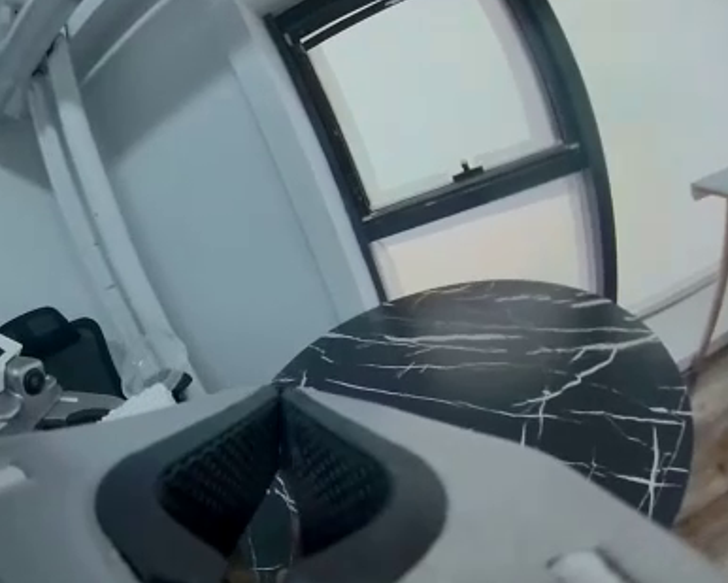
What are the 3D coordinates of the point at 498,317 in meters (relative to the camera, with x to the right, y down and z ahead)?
(0.302, 0.063, 0.649)

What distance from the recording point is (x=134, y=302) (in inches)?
28.40

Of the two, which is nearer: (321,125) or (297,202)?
(297,202)

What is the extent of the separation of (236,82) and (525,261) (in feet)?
4.059

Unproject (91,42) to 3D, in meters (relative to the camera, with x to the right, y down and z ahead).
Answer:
(-0.957, -0.926, 0.481)

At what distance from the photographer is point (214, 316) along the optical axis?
3.199ft

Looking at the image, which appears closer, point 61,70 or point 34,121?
point 61,70

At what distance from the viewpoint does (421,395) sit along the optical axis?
1.735 ft

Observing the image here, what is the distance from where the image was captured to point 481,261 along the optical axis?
1.168 metres

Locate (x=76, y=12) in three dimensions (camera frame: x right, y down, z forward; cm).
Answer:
(-93.3, -97.1, 35.4)

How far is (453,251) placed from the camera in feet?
3.811

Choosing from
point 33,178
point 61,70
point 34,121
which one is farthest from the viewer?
point 33,178

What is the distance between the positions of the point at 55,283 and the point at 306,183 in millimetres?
1150

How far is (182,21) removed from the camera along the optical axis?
0.533m

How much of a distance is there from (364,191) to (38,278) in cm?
140.4

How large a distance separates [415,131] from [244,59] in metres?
0.657

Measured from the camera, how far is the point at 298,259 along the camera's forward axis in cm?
85.5

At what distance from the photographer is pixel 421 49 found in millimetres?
840

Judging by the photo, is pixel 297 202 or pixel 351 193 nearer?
pixel 297 202

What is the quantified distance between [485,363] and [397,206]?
27.06 inches

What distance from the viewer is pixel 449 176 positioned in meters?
1.052

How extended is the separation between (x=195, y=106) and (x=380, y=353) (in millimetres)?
907

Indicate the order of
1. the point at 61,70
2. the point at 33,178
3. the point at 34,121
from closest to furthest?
the point at 61,70, the point at 34,121, the point at 33,178
